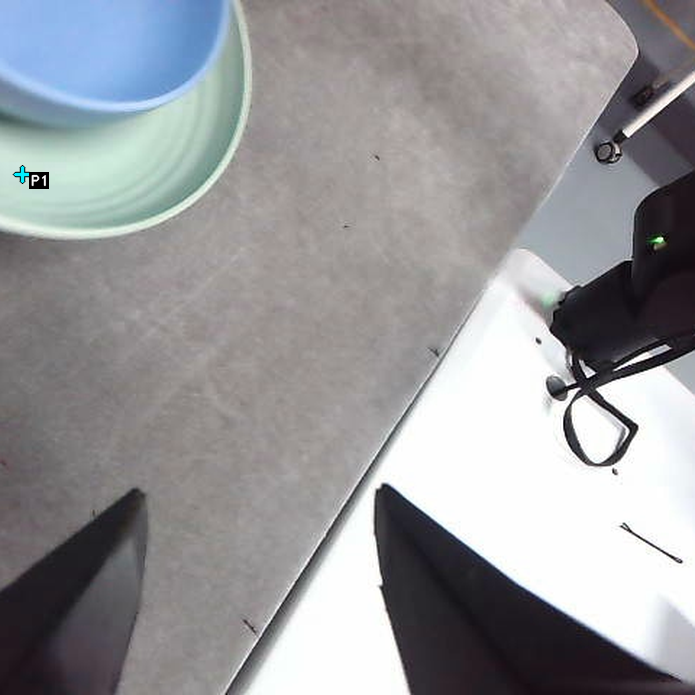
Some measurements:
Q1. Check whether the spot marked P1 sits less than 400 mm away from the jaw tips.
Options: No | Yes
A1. Yes

